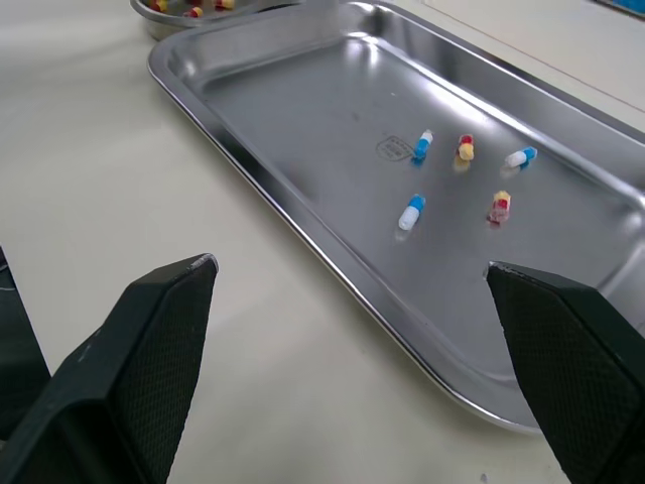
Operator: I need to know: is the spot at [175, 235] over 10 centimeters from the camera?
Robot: Yes.
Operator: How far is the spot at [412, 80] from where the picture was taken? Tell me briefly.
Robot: 30.4 centimeters.
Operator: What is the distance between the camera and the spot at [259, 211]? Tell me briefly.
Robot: Maybe 20.7 centimeters.
